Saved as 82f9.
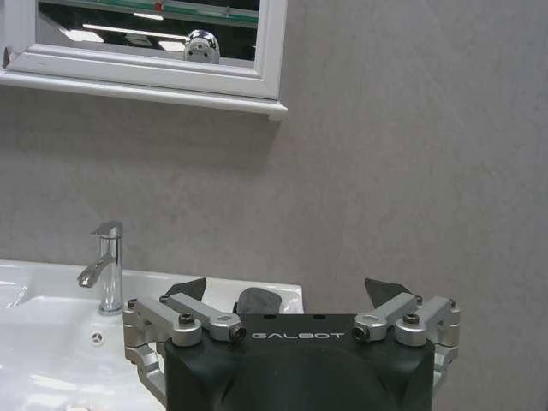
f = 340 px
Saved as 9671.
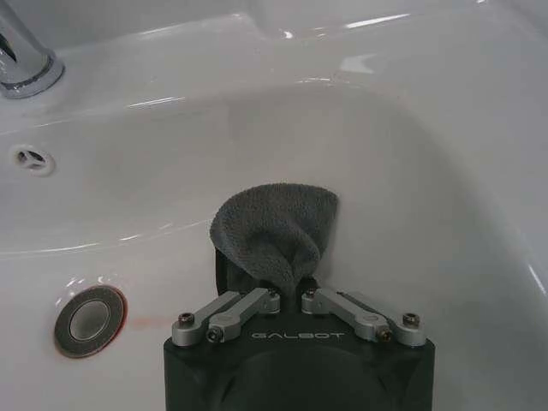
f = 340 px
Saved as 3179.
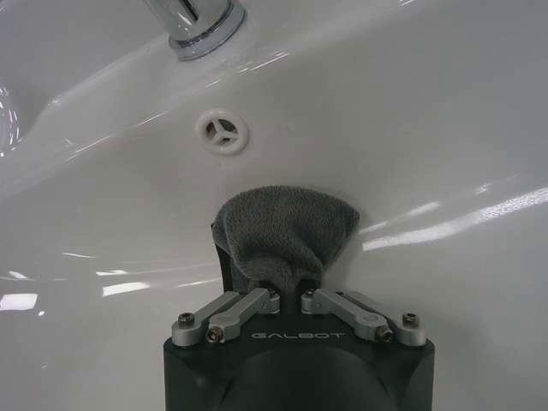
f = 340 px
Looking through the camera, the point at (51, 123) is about 10.4 inches away.
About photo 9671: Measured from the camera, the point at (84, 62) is 10.5 inches away.
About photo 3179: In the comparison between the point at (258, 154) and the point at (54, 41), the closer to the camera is the point at (258, 154).
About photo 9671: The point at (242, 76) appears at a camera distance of 9.3 inches.
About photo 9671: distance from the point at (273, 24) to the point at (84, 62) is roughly 6.0 inches
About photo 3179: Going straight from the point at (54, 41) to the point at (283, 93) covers 7.9 inches.
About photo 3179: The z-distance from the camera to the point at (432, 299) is 7.5 inches.
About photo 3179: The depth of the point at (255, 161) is 7.6 inches.
